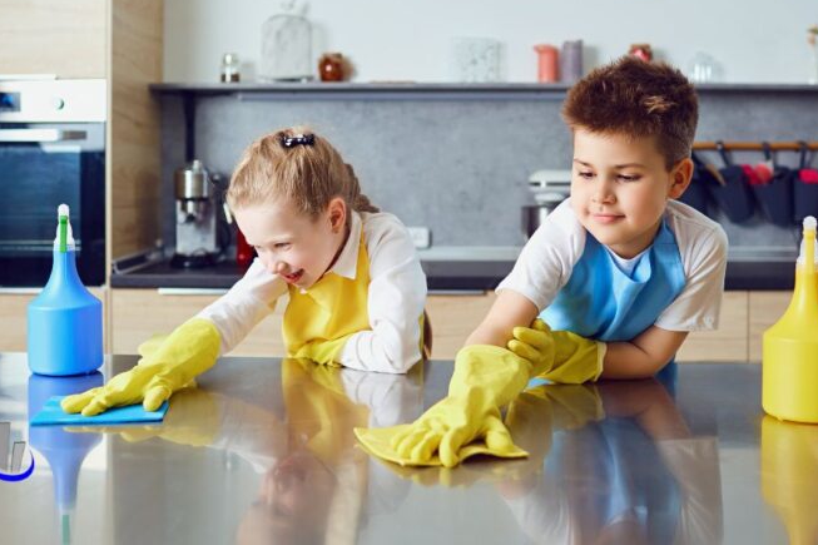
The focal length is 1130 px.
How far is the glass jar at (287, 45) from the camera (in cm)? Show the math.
Opposite edges: (291, 0), (291, 82)
Physical size: about 25.5 cm
Size in the image = 82 - 0 = 82 px
Distance = focal length * physical size / size in the image = 1130 * 25.5 / 82 = 351.4 cm
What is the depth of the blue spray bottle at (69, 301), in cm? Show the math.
Opposite edges: (65, 203), (65, 376)
Physical size: about 22.2 cm
Size in the image = 376 - 203 = 173 px
Distance = focal length * physical size / size in the image = 1130 * 22.2 / 173 = 145.0 cm
